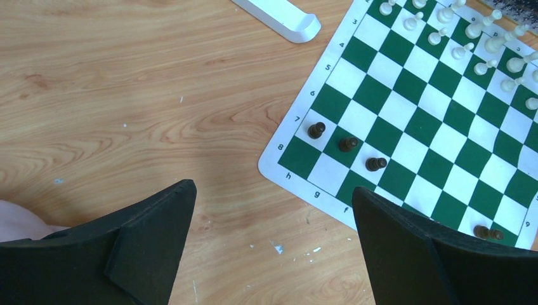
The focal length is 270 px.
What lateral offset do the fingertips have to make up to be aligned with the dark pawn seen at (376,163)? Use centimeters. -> right by 10.9
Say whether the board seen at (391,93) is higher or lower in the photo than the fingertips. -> higher
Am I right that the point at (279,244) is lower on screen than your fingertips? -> yes
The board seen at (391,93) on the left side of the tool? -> no
